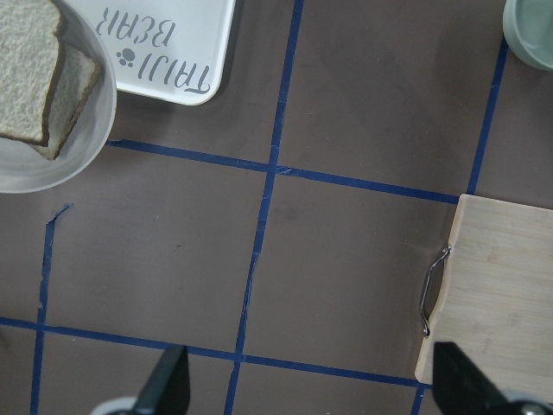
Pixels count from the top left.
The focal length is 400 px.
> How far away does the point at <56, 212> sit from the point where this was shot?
18.5 inches.
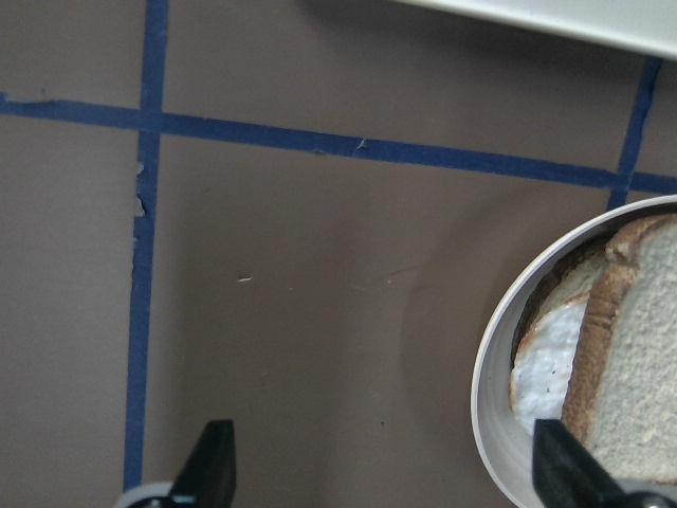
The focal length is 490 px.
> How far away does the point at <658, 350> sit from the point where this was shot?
9.4 inches.
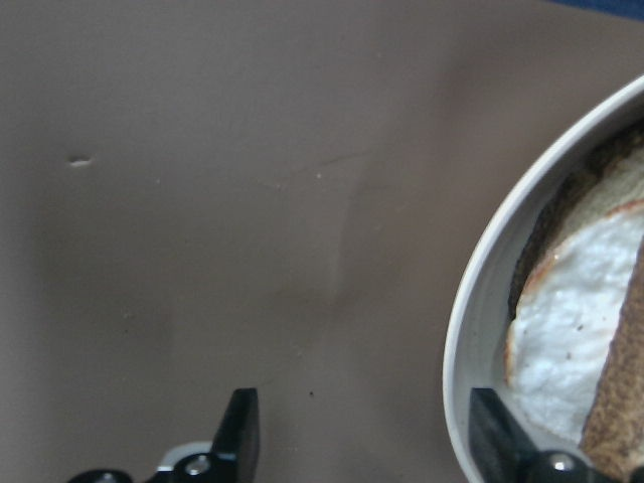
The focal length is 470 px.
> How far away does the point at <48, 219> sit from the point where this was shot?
6.0 inches.
